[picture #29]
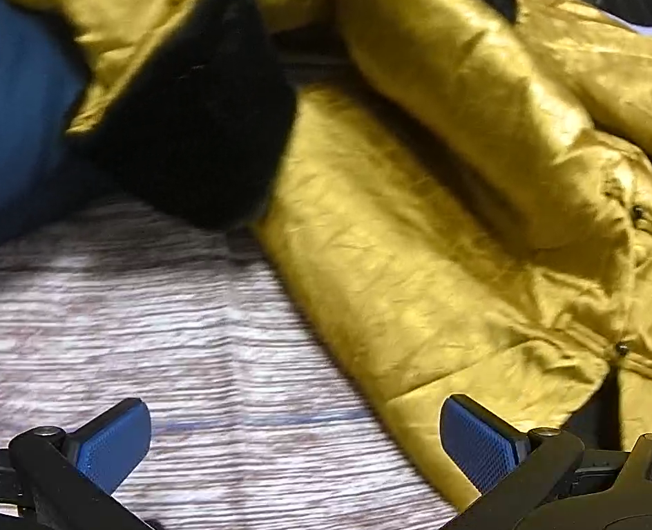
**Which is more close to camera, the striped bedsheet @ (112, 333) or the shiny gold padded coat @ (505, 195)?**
The striped bedsheet.

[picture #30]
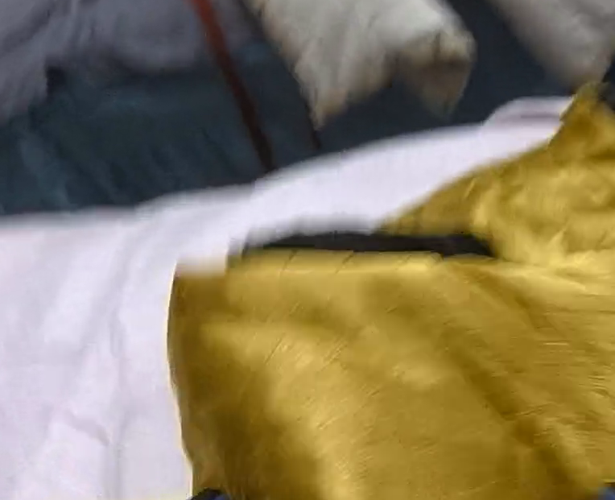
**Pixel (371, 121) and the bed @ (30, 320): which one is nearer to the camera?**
The bed @ (30, 320).

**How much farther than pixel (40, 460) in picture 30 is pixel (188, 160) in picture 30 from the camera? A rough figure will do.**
495 millimeters.

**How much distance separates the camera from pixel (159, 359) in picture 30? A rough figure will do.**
254 millimeters.

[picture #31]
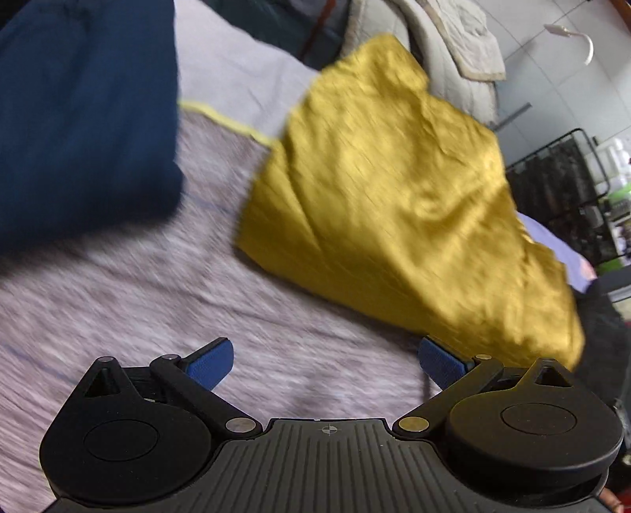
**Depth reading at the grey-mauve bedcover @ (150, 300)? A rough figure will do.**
173 millimeters.

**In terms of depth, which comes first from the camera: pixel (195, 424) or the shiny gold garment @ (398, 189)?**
Pixel (195, 424).

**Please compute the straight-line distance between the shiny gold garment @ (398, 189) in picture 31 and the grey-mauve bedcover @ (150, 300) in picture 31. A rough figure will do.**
196 millimeters.

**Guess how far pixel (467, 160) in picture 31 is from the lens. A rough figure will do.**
269 millimeters.

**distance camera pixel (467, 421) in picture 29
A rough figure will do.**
124 millimeters.

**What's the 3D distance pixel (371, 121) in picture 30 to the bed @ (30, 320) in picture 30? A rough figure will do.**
367 millimeters.

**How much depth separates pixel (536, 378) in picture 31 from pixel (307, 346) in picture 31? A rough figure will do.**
153 millimeters.

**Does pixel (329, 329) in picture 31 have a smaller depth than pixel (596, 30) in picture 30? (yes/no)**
Yes.

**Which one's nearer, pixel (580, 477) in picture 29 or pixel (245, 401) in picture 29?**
Pixel (580, 477) in picture 29.

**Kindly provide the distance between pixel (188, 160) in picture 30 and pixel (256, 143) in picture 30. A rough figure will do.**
98 millimeters.

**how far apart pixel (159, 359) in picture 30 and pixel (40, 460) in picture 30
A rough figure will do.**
71 millimeters.

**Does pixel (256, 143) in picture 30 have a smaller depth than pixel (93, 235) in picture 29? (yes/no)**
No.

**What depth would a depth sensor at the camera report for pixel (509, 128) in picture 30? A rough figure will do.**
306 millimeters.

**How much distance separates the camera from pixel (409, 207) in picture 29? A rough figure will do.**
275 millimeters.

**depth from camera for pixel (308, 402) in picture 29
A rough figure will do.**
235 millimeters.

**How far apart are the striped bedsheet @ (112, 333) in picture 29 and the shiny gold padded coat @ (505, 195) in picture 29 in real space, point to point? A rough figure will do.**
217 millimeters.

